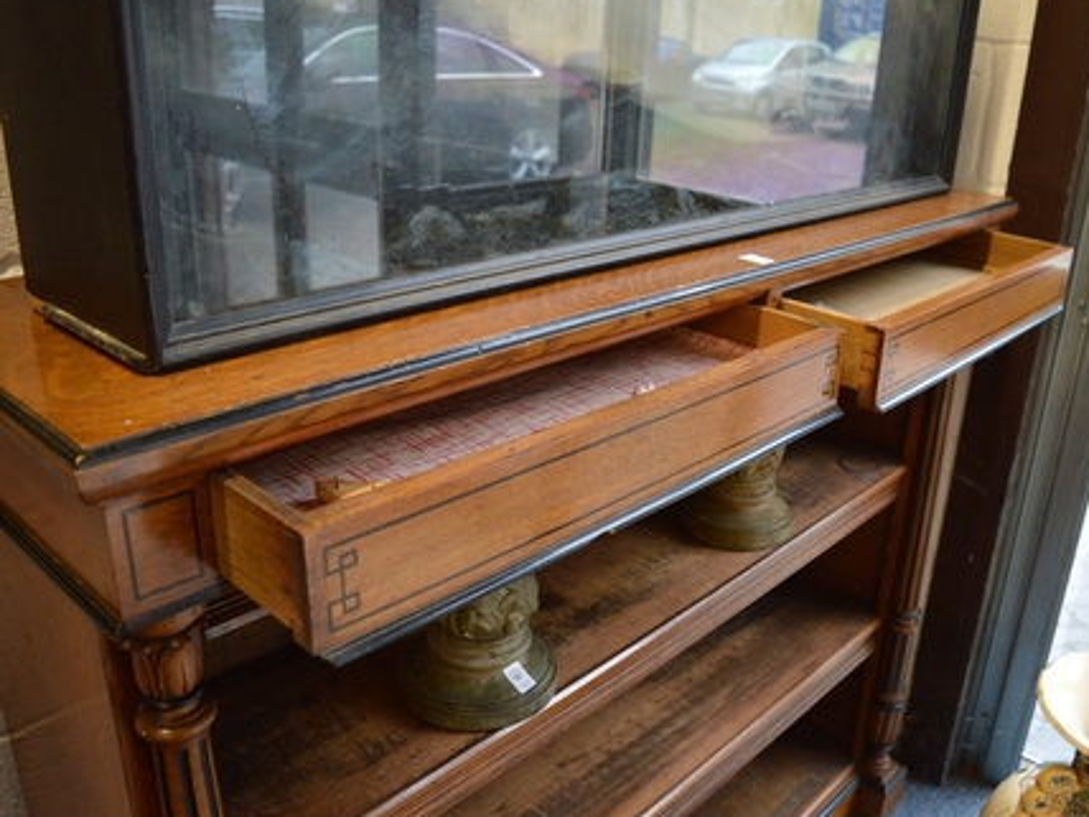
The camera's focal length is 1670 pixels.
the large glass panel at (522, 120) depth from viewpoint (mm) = 1691
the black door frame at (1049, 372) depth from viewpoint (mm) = 2451
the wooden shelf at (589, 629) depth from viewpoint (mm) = 1846
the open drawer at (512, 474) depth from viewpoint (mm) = 1397
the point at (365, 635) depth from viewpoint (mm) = 1333
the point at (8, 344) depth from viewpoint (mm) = 1398
